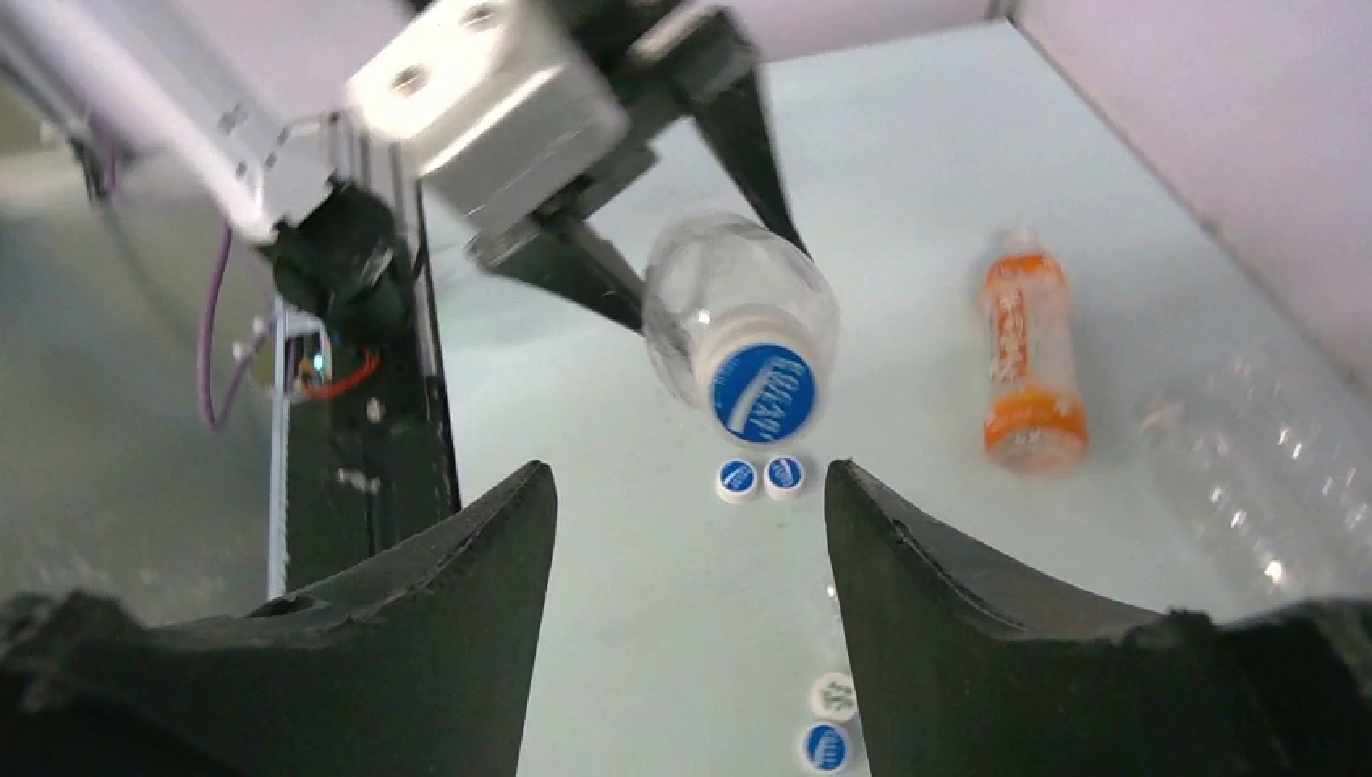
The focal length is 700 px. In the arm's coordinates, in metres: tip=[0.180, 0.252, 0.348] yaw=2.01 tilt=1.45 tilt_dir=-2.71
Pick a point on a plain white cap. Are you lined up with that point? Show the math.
Plain white cap: at (832, 698)
Spot straight below the gripper: (698, 711)
Offset right in the picture ≈ 0.083 m
Offset up in the picture ≈ 0.005 m
Picture right, in the arm's axes = (cos(yaw), sin(yaw)) = (cos(2.01), sin(2.01)) = (-0.425, 0.905)
Picture up, in the arm's axes = (-sin(yaw), cos(yaw)) = (-0.905, -0.425)
Move = offset right × picture right + offset up × picture up = 0.083 × (-0.425, 0.905) + 0.005 × (-0.905, -0.425) = (-0.040, 0.073) m
Goal = tip + move = (0.180, 0.252) + (-0.040, 0.073) = (0.140, 0.325) m
Distance to move = √((-0.040)² + 0.073²) = 0.083 m
Lined up (within 0.02 m)? 0.083 ≥ 0.02, so no
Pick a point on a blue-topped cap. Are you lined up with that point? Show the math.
Blue-topped cap: at (761, 390)
Spot straight below the gripper: (698, 711)
Offset right in the picture ≈ 0.017 m
Offset up in the picture ≈ 0.019 m
Picture right, in the arm's axes = (cos(yaw), sin(yaw)) = (cos(2.01), sin(2.01)) = (-0.425, 0.905)
Picture up, in the arm's axes = (-sin(yaw), cos(yaw)) = (-0.905, -0.425)
Move = offset right × picture right + offset up × picture up = 0.017 × (-0.425, 0.905) + 0.019 × (-0.905, -0.425) = (-0.024, 0.007) m
Goal = tip + move = (0.180, 0.252) + (-0.024, 0.007) = (0.156, 0.259) m
Distance to move = √((-0.024)² + 0.007²) = 0.025 m
Lined up (within 0.02 m)? 0.025 ≥ 0.02, so no
